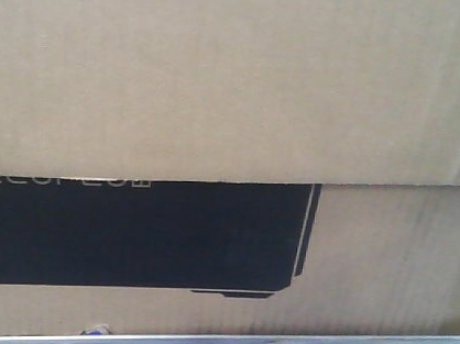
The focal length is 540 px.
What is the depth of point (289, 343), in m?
0.32
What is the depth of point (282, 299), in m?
0.31
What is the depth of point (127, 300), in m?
0.31
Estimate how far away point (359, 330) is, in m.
0.32
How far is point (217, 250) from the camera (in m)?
0.29
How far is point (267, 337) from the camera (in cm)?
31.7
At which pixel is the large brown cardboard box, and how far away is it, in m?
(42, 140), 0.240 m
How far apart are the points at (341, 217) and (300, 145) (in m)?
0.06
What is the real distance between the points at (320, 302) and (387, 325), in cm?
4.6
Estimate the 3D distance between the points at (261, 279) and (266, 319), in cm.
3.0
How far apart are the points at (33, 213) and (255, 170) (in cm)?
11.4
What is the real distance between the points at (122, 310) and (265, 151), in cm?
12.7
